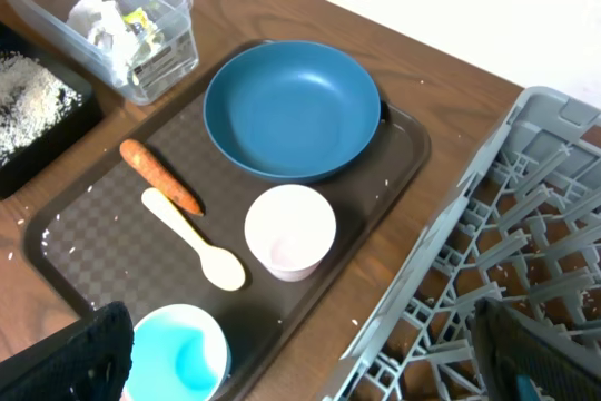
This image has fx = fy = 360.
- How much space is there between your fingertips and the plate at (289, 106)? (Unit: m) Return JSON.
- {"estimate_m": 0.400}
